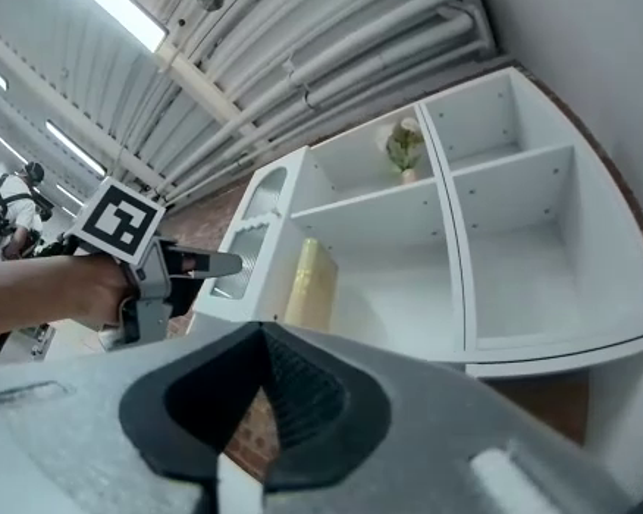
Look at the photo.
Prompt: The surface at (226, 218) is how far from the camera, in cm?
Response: Around 166.0 cm

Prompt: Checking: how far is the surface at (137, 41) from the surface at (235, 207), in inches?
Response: Around 60.0 in

